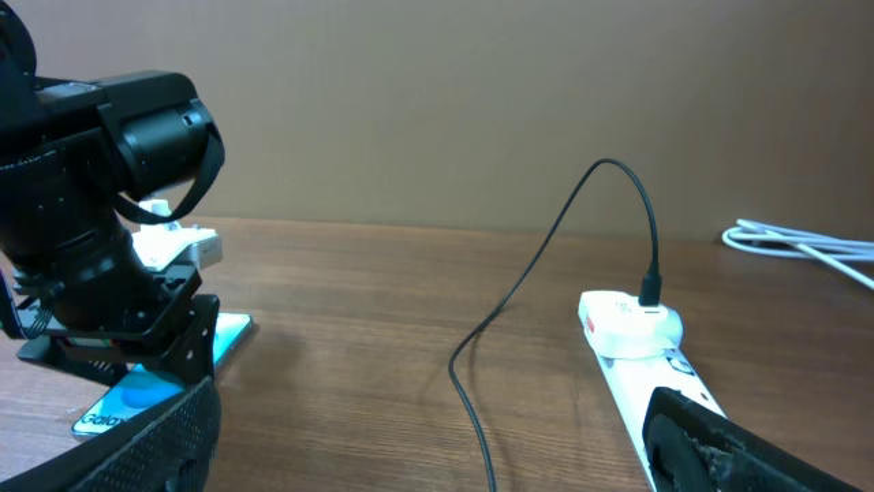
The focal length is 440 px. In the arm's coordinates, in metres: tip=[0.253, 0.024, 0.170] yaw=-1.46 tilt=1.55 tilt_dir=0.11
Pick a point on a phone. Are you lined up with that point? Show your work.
Phone: pixel (144, 388)
Spot straight below the gripper: below the picture
Gap right in the picture ≈ -0.221 m
Gap up in the picture ≈ 0.184 m
Picture right, in the arm's axes = (cos(yaw), sin(yaw)) = (cos(-1.46), sin(-1.46)) = (0.111, -0.994)
Picture up, in the arm's axes = (-sin(yaw), cos(yaw)) = (0.994, 0.111)
Move = gap right × picture right + gap up × picture up = -0.221 × (0.111, -0.994) + 0.184 × (0.994, 0.111) = (0.158, 0.240) m
Target = tip + move = (0.253, 0.024) + (0.158, 0.240) = (0.411, 0.264) m
Length of the move = √(0.158² + 0.240²) = 0.287 m
Lined up (within 0.02 m)? 0.287 ≥ 0.02, so no
